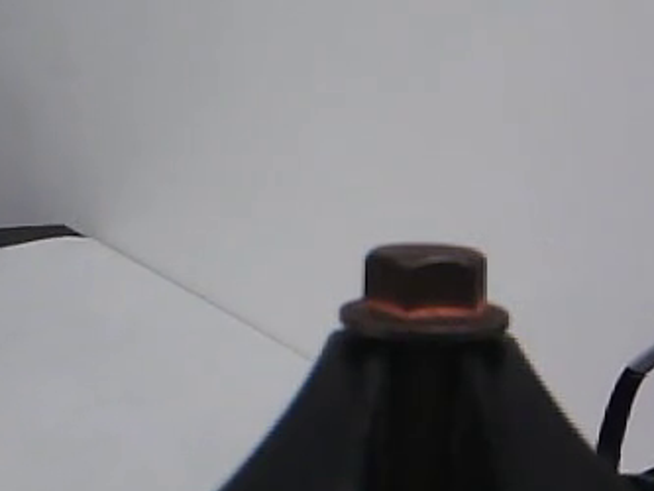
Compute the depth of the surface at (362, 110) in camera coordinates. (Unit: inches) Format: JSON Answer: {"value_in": 30}
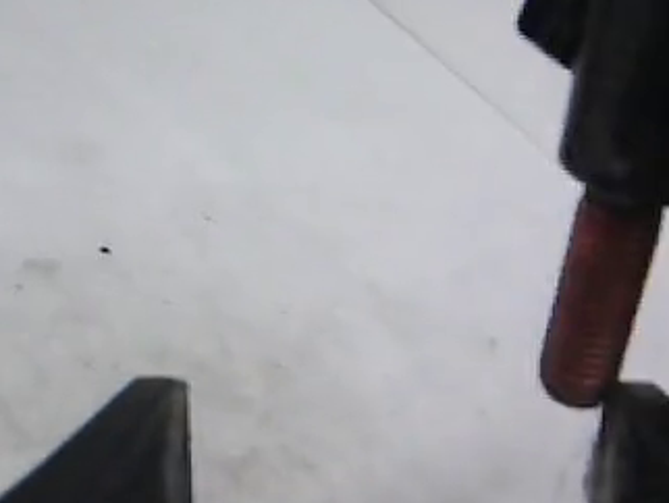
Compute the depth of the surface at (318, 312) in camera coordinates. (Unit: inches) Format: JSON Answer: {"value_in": 18}
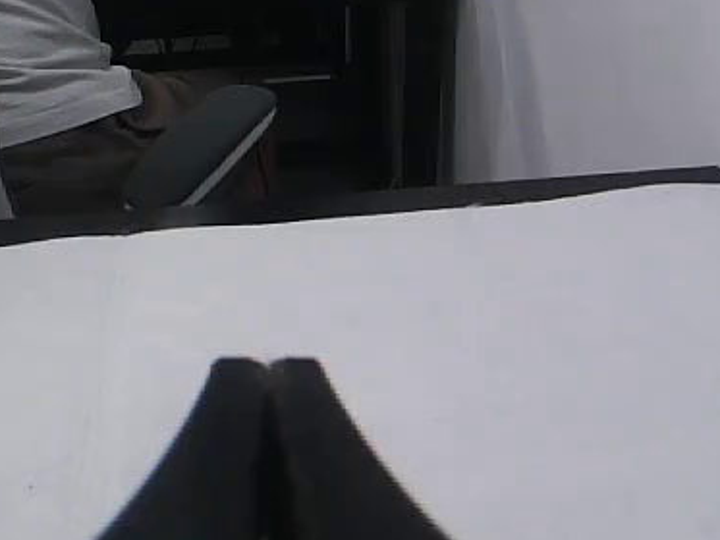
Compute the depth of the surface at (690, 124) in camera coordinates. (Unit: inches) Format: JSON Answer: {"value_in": 26}
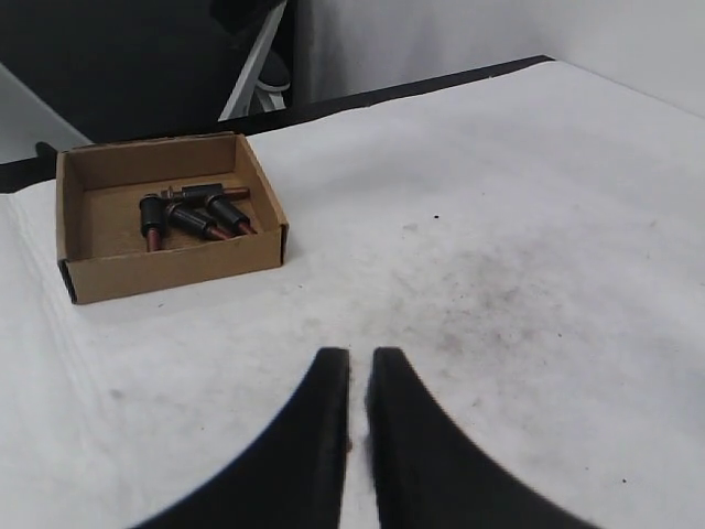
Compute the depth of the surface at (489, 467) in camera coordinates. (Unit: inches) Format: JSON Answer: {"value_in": 3}
